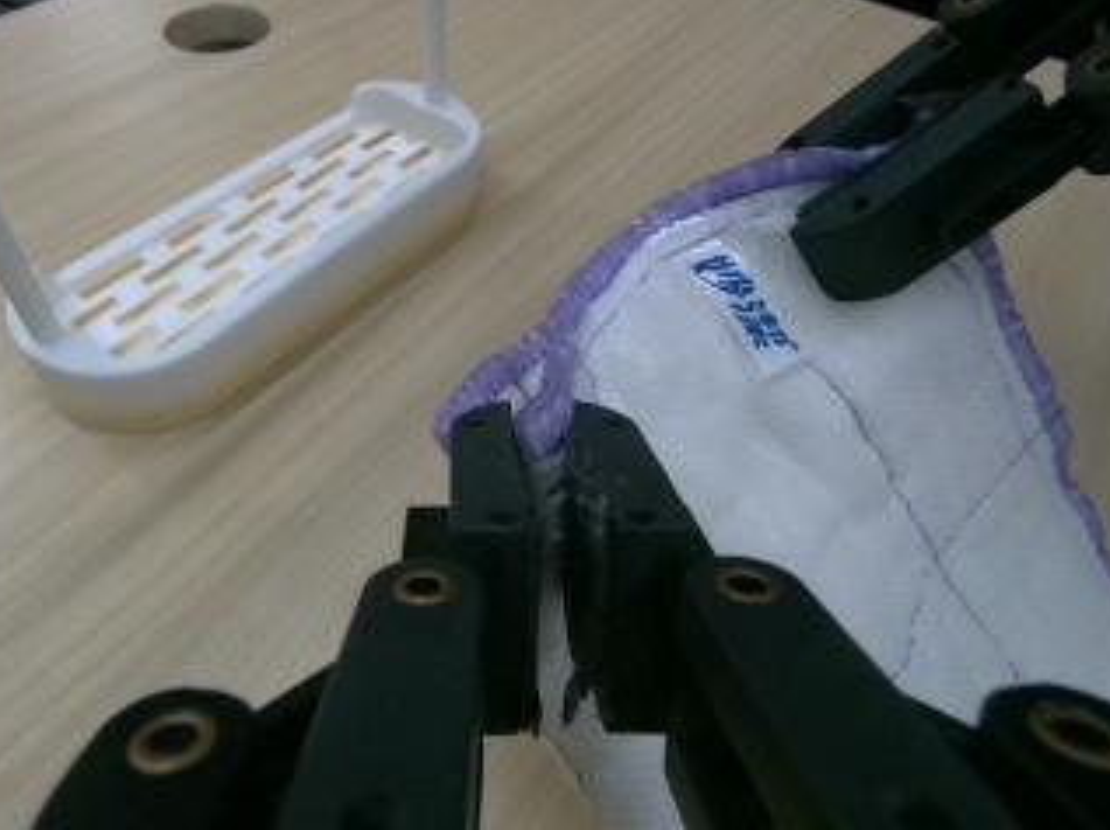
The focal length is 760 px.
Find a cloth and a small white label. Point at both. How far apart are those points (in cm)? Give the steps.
Cloth: pixel (856, 425), depth: about 12.1 cm
Small white label: pixel (709, 260), depth: about 12.4 cm
Difference across the image: about 3.5 cm
Depth difference = 12.4 - 12.1 = 0.3 cm
Straight-line distance = sqrt(difference across the image^2 + depth difference^2) = sqrt(3.5^2 + 0.3^2) = 3.5 cm
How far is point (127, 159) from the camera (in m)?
0.286
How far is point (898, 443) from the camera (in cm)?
12.3
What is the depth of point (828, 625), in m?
0.062
